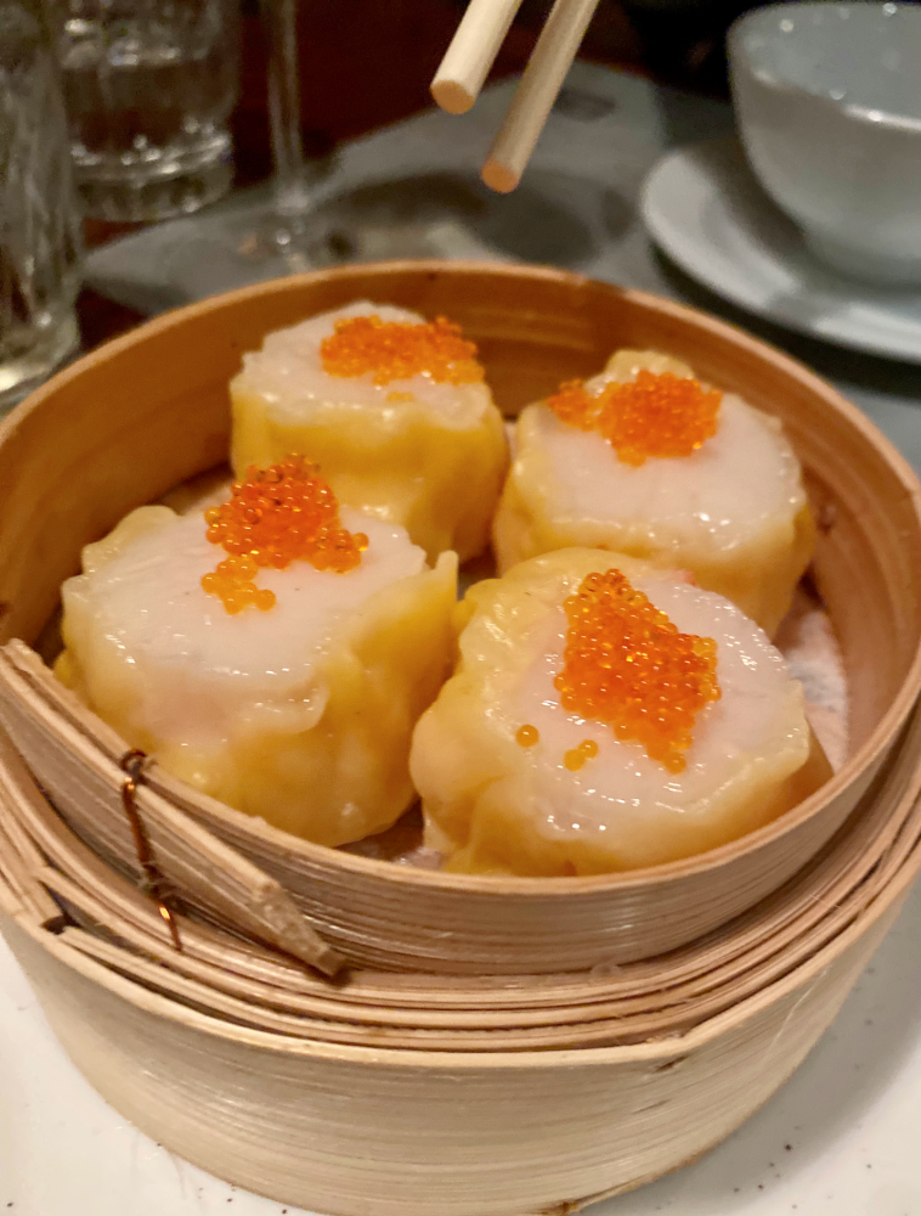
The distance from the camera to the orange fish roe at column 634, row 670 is 18 cm.
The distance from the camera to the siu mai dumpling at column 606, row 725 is 18 cm.
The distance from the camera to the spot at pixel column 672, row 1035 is 16 cm.
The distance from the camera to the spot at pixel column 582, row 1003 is 16 cm.
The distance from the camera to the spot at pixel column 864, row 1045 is 19 cm.
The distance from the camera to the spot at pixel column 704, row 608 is 20 cm.
